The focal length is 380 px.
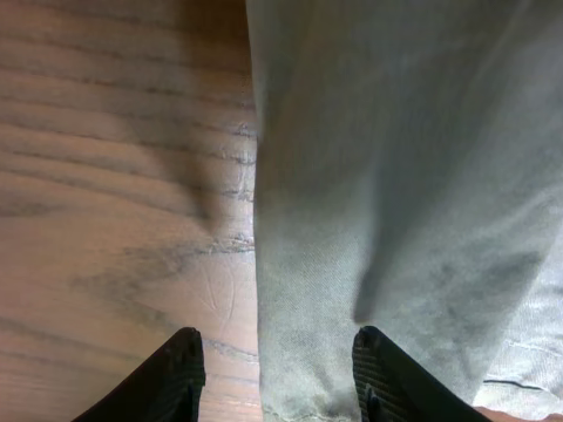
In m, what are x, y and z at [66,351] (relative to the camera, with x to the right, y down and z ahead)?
(-0.086, 0.056, 0.151)

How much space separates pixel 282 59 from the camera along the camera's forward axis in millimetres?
82

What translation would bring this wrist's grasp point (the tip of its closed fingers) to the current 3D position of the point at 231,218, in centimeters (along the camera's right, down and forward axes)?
(-1.2, -3.2, 1.3)

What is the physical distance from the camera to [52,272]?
0.125 meters

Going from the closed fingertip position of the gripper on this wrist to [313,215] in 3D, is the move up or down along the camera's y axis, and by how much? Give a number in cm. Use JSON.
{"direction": "up", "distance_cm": 3.3}

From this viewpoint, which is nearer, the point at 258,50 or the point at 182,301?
the point at 258,50

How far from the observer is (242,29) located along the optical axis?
0.262ft

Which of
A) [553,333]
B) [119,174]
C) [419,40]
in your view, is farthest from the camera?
[553,333]

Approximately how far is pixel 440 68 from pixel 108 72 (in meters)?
0.074

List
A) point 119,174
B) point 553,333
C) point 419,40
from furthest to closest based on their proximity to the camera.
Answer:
1. point 553,333
2. point 119,174
3. point 419,40

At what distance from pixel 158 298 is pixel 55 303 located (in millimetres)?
39

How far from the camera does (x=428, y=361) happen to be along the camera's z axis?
13.5 cm

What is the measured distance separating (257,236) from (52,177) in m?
0.059

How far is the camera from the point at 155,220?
11.0cm

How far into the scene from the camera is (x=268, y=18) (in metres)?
0.078

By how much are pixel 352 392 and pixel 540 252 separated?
3.21 inches

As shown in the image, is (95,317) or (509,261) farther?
(95,317)

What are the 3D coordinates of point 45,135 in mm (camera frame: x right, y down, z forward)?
(-60, -19, 96)

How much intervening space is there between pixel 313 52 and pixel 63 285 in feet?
0.363

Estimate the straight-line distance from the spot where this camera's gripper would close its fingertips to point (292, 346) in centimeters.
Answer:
4.1

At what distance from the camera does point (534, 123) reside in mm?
87

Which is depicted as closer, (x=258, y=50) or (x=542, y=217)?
(x=258, y=50)

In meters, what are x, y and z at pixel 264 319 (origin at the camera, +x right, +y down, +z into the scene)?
(-0.006, 0.037, 0.129)

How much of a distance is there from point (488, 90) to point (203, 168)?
6.9 centimetres

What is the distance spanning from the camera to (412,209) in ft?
0.336

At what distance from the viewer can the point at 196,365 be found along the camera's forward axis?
0.304ft

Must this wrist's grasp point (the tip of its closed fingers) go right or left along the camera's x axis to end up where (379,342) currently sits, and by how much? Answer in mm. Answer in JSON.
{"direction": "right", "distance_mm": 22}
